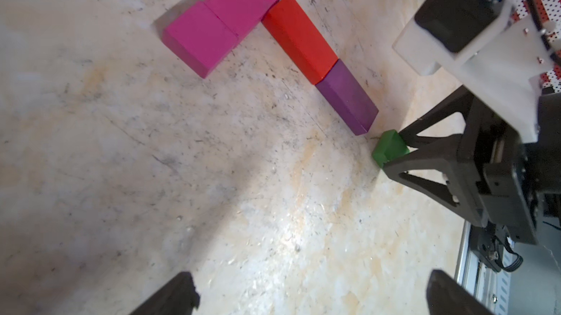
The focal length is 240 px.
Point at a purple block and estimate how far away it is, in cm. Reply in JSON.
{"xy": [340, 88], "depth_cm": 20.1}
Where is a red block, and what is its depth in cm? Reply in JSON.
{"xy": [287, 22], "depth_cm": 18.0}
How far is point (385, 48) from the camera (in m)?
0.266
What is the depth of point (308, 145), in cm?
19.2
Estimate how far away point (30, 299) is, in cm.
10.2
